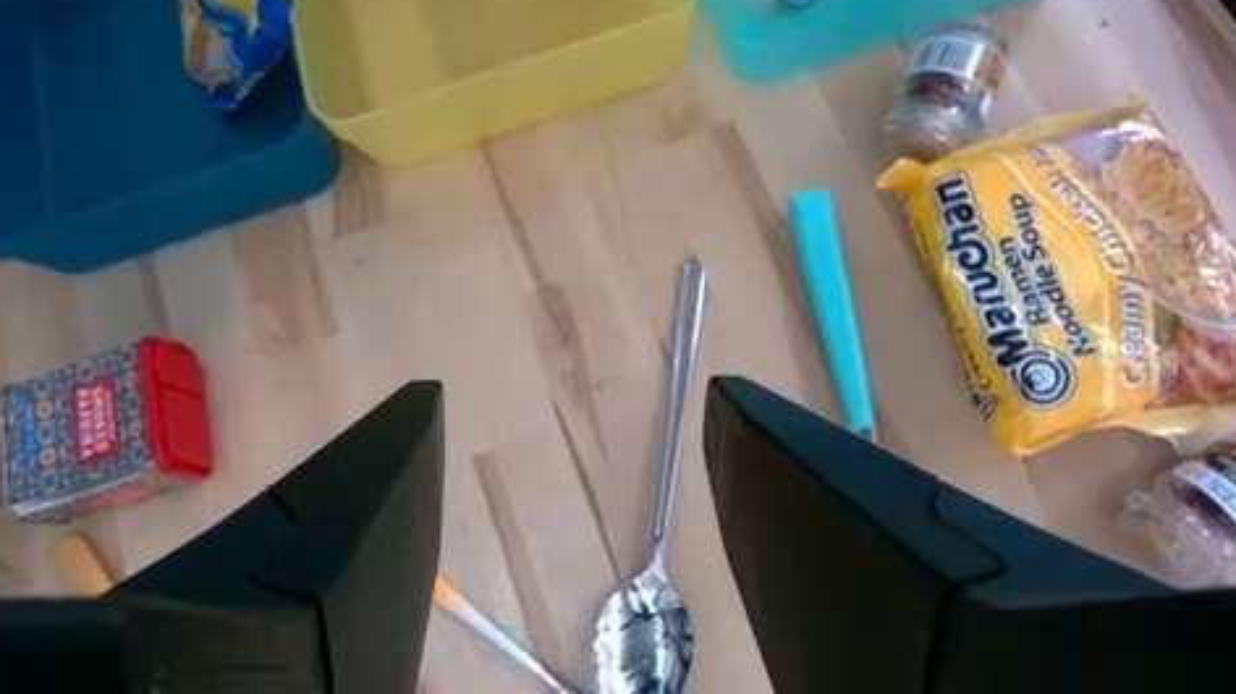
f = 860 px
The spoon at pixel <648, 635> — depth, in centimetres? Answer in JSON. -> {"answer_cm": 34.2}
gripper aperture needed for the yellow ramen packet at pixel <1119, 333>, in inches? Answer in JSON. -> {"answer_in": 4.3}
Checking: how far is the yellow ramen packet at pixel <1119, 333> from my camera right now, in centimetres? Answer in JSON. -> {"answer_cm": 32.2}
